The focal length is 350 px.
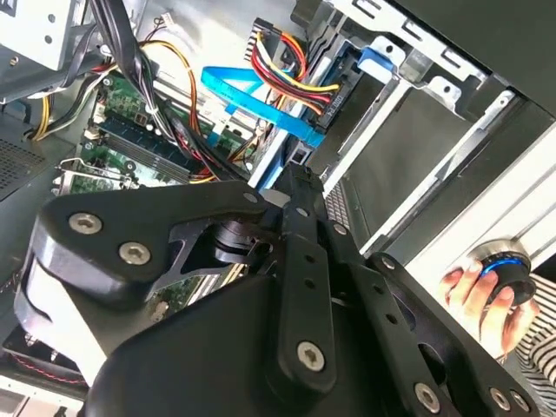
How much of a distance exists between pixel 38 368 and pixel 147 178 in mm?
199

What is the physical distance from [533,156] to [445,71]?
26.5 cm

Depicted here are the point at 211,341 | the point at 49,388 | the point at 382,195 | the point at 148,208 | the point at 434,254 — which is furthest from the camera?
the point at 434,254

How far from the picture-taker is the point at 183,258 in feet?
0.319

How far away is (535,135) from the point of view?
0.532 ft

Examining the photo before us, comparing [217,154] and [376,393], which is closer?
[376,393]

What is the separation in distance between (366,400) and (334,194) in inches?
9.86

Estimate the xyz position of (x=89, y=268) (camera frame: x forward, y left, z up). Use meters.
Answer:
(0.064, 0.035, -0.012)

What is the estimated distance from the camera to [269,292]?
83 mm

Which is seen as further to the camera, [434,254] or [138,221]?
[434,254]

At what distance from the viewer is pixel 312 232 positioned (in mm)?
114

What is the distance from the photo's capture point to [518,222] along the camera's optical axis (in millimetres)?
394

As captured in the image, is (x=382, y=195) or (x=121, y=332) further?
(x=382, y=195)

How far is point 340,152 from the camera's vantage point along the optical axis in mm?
194

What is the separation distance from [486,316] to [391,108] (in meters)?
0.323

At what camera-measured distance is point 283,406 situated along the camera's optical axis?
5.9 centimetres

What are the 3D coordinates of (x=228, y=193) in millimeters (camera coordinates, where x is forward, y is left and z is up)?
(109, 15, 4)

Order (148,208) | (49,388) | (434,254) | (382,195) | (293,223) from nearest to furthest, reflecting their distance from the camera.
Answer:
(148,208)
(293,223)
(382,195)
(49,388)
(434,254)

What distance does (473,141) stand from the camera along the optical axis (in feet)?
0.561

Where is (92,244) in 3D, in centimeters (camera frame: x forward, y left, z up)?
(6.7, 3.6, -0.7)

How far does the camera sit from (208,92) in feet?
1.086
